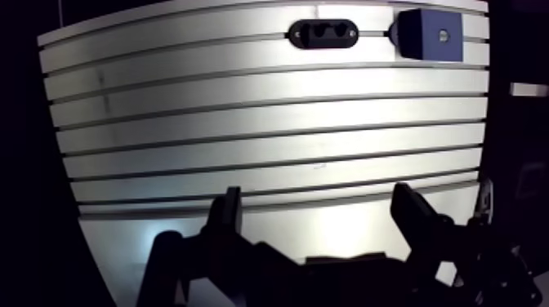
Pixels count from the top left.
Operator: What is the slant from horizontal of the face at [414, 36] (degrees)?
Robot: 86
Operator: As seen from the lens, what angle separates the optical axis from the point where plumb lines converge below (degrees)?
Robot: 20
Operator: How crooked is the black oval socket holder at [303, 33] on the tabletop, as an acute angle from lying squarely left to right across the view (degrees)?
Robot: 3
